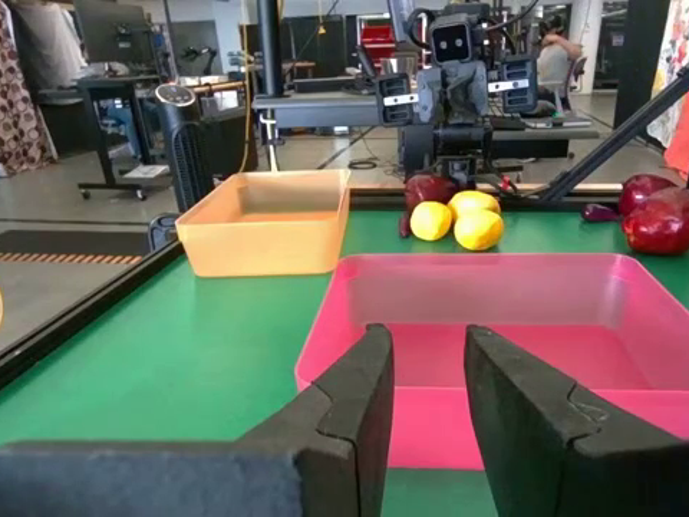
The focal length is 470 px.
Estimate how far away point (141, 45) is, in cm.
409.7
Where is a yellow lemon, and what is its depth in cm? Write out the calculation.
Pixel: (432, 220)
Edges: (431, 201), (431, 240)
Size in the image = 240 − 201 = 39 px
Actual size ≈ 5.2 cm
Distance from the camera = focal length × actual size / size in the image = 470 × 5.2 / 39 = 62.7 cm
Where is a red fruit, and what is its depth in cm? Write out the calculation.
Pixel: (665, 227)
Edges: (650, 195), (679, 253)
Size in the image = √((679 − 650)² + (253 − 195)²) = 65 px
Actual size ≈ 8.0 cm
Distance from the camera = focal length × actual size / size in the image = 470 × 8.0 / 65 = 57.8 cm
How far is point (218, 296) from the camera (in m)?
0.506
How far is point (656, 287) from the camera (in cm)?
34.3
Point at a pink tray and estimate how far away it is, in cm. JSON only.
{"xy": [582, 308], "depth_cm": 42.0}
